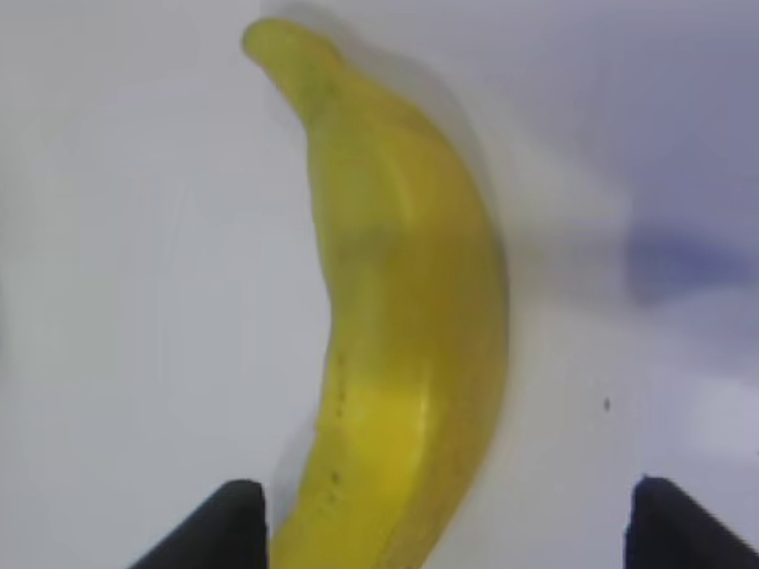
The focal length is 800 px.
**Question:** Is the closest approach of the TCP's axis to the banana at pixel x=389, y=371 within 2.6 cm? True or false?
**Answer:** True

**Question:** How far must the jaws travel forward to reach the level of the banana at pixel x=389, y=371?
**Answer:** The banana at pixel x=389, y=371: 4.3 cm.

